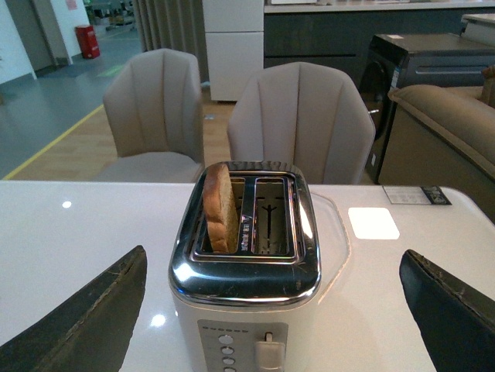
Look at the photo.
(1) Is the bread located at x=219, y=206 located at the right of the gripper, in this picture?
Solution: No.
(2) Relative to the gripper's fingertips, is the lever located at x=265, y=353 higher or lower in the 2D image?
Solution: Lower.
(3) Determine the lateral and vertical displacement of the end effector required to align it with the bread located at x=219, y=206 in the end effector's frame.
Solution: Left 3.9 centimetres, down 11.2 centimetres.
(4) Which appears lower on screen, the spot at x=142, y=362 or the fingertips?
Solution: The spot at x=142, y=362.
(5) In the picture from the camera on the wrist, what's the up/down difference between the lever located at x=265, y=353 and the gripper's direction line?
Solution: Down 21.5 centimetres.
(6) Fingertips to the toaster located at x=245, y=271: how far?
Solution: 19.5 centimetres.
